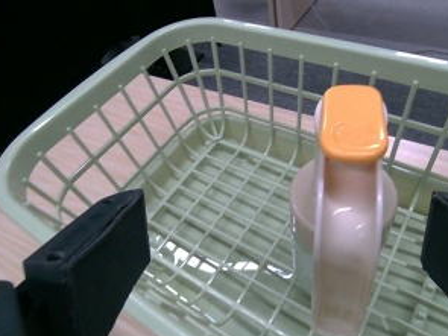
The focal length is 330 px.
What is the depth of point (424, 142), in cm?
116.3
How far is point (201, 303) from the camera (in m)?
0.27
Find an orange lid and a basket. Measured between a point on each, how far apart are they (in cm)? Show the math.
Orange lid: at (353, 119), depth ~ 12.9 cm
Basket: at (198, 134), depth ~ 36.2 cm
Difference across the image ~ 10.4 cm
Depth difference = 36.2 - 12.9 = 23.3 cm
Distance = sqrt(difference across the image**2 + depth difference**2) = sqrt(10.4**2 + 23.3**2) = 25.5 cm
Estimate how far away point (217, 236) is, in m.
0.30
